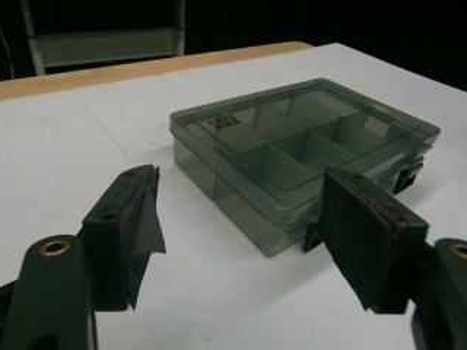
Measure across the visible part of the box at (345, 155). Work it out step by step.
Actual size: about 20.6 cm
Opposite edges: (201, 189), (438, 134)
Apparent size = sqrt((438 - 201)^2 + (189 - 134)^2) = 243 px
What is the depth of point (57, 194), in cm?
24.0
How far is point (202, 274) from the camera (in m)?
0.197
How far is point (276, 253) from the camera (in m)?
0.209
